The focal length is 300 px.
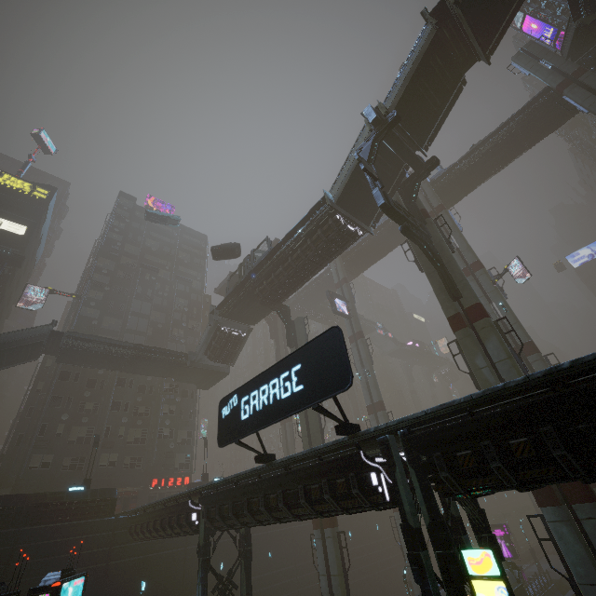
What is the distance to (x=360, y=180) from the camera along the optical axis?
23.4 meters

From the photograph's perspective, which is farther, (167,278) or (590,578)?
(167,278)

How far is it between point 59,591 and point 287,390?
12.8 metres

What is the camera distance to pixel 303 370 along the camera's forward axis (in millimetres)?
9883

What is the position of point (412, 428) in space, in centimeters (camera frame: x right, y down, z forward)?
(359, 412, 938)

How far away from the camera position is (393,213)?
19.0m

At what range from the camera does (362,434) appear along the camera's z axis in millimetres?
9078

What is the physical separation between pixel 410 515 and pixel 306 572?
32119 mm

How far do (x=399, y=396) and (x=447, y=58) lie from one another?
74.6 meters

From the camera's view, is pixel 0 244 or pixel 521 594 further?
pixel 0 244

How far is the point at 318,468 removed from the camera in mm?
10938

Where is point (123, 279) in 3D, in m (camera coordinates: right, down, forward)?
(-27.87, -2.90, 47.56)

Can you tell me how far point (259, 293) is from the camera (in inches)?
1162

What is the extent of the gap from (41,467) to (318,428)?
1122 inches

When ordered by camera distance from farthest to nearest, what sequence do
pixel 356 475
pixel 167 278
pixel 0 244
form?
pixel 167 278
pixel 0 244
pixel 356 475

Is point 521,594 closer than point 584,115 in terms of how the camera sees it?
Yes

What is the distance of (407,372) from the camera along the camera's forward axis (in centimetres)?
7681

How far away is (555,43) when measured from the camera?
36.0m

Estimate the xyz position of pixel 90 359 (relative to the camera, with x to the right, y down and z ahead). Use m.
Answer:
(-21.98, 6.57, 31.61)

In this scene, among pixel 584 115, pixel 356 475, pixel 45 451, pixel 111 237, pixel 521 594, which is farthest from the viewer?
pixel 584 115

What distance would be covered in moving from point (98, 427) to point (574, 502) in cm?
4289

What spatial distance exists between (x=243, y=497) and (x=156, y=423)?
1159 inches

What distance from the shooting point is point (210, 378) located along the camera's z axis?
38.2 m
